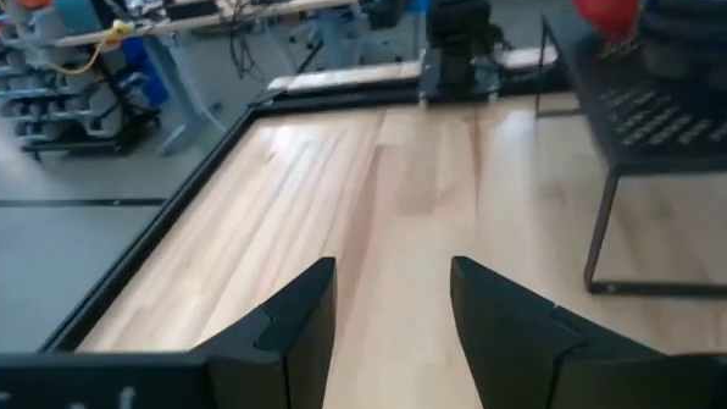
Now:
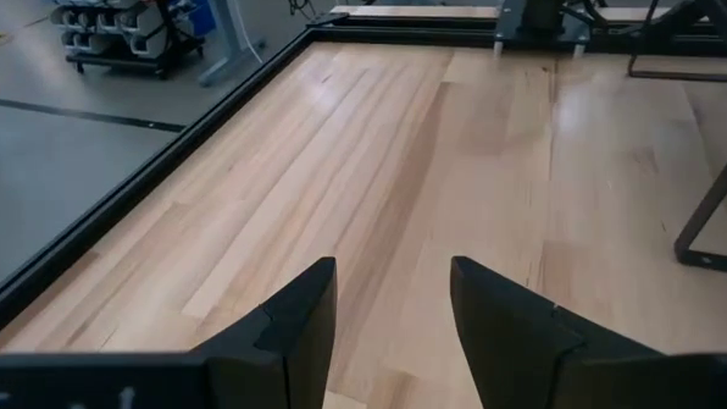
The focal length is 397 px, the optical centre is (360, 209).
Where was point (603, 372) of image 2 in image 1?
on the gripper
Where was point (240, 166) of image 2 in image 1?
[201, 258]
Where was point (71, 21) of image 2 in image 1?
[22, 112]
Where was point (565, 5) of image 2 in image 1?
[473, 61]
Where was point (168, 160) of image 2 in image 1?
[132, 263]
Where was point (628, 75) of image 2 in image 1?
[536, 115]
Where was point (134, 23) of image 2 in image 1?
[87, 106]
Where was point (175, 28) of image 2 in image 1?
[129, 104]
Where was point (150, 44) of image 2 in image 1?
[106, 123]
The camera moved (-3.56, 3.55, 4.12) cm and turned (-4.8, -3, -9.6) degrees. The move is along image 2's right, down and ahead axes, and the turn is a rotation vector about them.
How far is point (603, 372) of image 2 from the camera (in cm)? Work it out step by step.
In image 1: it moves with the camera, so can't triangulate
Depth by eye ≈ 5.0 cm
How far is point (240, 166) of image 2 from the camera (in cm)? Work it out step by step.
In image 1: (201, 258)
Lens distortion: small
Corrected for the turn = (201, 258) rotated by (4.8, 3, 9.6) degrees = (222, 199)
Parallax in y = 199 - 166 = 33 px
Pixels from centre = 199 - 209 = -10 px
Depth = (focal length * move down - pixels from centre * move ahead) / parallax = (397 * 3.55 - (-10) * 4.12) / 33 = (1409.35 - (-41.2)) / 33 = 1450.55 / 33 = 44.0 cm
